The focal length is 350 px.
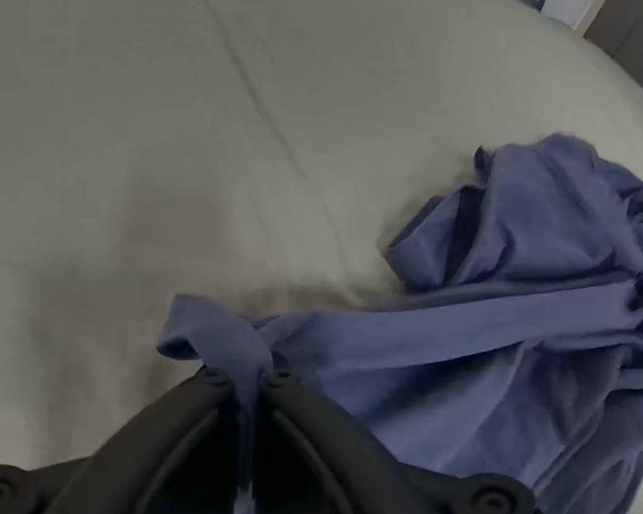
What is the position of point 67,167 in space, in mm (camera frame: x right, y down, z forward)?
(-129, -44, 144)

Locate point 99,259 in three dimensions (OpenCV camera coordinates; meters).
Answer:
(-0.097, 0.003, 0.134)

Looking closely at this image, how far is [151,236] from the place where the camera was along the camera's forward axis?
0.147 m

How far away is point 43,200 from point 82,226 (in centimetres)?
2.8

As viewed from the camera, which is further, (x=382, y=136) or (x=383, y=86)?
(x=383, y=86)

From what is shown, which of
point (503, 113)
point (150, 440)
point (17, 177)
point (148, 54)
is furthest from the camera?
point (503, 113)

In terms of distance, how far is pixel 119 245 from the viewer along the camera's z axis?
0.140m

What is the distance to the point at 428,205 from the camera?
0.682 ft

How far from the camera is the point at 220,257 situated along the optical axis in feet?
0.507

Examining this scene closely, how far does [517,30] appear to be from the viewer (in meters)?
0.504

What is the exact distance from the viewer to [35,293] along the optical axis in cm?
11.7

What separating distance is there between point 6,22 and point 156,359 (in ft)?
1.052

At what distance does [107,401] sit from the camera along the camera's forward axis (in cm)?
11.5

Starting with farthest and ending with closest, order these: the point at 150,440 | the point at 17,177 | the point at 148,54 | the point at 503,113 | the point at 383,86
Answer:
the point at 503,113 → the point at 383,86 → the point at 148,54 → the point at 17,177 → the point at 150,440

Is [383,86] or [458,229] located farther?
[383,86]

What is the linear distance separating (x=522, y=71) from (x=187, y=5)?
41.7cm

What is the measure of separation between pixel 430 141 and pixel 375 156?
55mm

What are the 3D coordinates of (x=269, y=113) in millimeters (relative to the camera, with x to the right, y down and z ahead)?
(-30, -88, 201)

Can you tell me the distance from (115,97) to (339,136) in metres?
0.142

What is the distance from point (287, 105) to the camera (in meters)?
0.209

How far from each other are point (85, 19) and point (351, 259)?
0.280 metres

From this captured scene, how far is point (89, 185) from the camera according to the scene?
14.5 centimetres

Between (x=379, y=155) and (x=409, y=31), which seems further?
(x=409, y=31)
